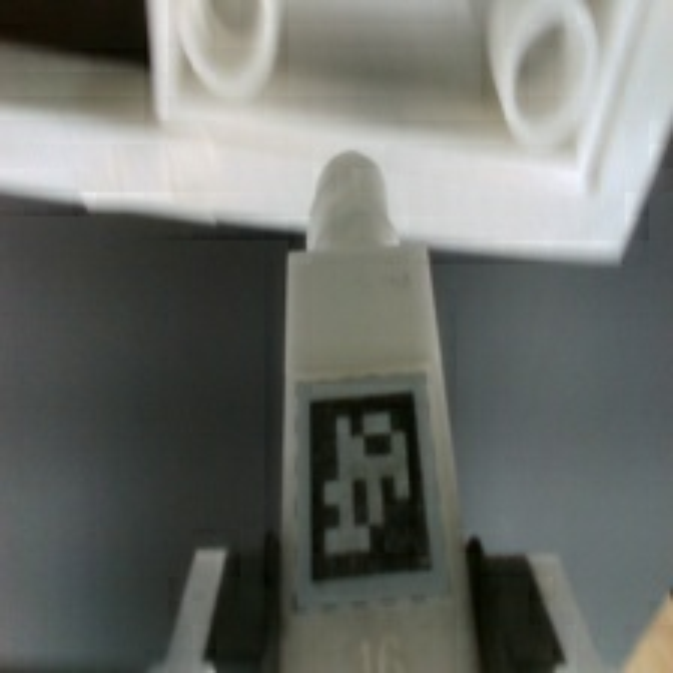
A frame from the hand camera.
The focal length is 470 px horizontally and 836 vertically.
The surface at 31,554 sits 31.7 cm from the camera.
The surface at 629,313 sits 25.1 cm from the camera.
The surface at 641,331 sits 25.5 cm from the camera.
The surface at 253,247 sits 22.9 cm from the camera.
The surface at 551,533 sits 32.0 cm from the camera.
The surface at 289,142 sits 17.8 cm from the camera.
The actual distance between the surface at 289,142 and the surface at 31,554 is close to 26.4 cm.
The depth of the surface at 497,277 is 24.0 cm.
